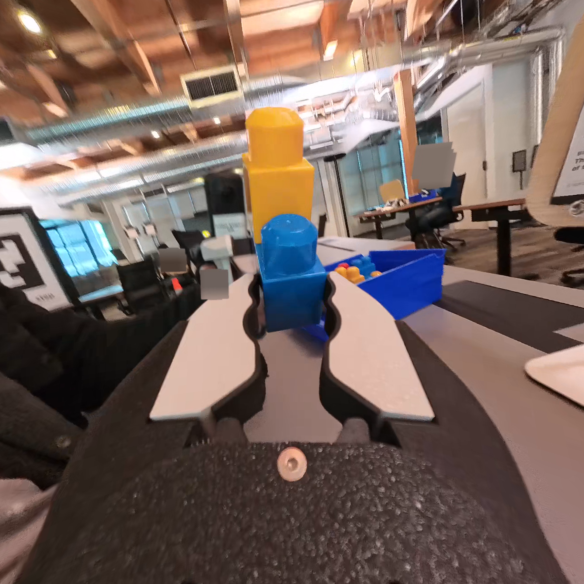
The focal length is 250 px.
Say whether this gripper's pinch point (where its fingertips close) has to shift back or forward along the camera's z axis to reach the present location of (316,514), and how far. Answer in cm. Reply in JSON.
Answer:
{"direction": "back", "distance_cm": 10.1}

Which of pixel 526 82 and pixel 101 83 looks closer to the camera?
pixel 101 83

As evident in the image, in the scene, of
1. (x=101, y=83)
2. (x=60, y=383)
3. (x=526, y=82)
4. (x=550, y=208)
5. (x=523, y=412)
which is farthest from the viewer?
(x=526, y=82)

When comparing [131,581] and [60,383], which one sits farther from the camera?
[60,383]

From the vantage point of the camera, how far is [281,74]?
311.7cm

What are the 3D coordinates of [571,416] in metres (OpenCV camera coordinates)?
(0.245, 0.109, 0.214)

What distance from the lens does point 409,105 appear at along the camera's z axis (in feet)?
12.833

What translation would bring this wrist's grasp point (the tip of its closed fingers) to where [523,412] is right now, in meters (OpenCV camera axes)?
(0.216, 0.121, 0.084)

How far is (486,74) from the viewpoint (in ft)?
12.588

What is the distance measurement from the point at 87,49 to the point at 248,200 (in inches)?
142.10

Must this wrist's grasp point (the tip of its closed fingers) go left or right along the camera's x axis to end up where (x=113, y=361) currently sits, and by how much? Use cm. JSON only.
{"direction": "left", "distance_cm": 26.2}

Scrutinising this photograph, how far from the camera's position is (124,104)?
300.4cm

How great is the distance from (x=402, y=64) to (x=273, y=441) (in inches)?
189.05

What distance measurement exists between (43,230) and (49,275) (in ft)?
0.424

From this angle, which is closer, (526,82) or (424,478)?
(424,478)

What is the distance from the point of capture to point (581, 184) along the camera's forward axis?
0.773 ft

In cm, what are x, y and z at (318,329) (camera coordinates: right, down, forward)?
(4.6, 6.4, 41.6)

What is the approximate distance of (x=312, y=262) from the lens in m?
0.117

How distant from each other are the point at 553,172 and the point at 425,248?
10.572ft

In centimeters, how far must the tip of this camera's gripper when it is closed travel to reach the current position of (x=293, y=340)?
35.9

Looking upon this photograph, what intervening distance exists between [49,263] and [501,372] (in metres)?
1.050

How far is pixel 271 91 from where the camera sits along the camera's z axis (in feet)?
10.475

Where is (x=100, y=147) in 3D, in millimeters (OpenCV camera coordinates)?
(-3205, -2411, 4101)

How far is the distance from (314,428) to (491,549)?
0.832 feet

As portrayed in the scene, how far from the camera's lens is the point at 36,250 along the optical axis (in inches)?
27.16

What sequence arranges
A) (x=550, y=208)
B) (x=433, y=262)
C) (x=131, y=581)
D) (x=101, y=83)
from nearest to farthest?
(x=131, y=581)
(x=550, y=208)
(x=433, y=262)
(x=101, y=83)

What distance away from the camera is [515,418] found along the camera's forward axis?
0.736ft
